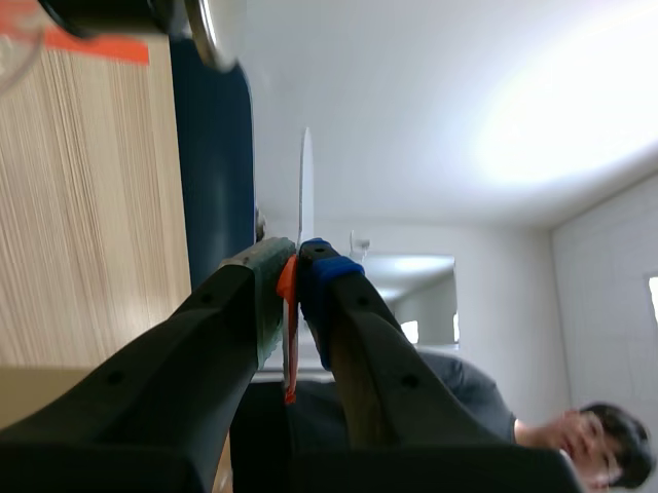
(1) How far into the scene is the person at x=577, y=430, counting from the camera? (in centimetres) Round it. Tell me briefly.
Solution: From the lens, the person at x=577, y=430 is about 92 cm away.
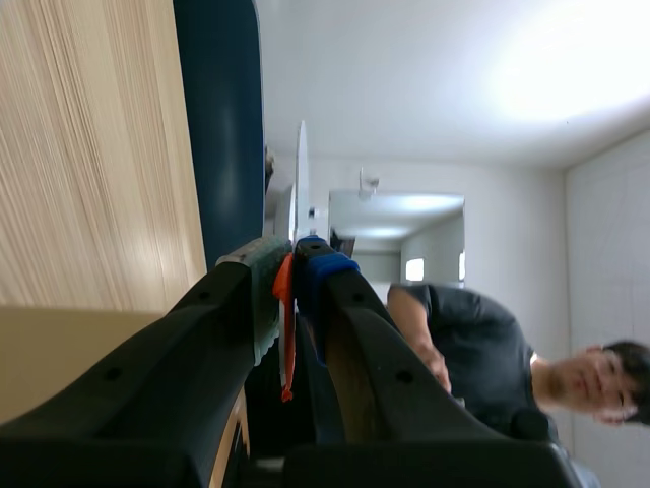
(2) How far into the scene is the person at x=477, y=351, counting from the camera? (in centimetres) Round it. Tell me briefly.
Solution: From the lens, the person at x=477, y=351 is about 101 cm away.
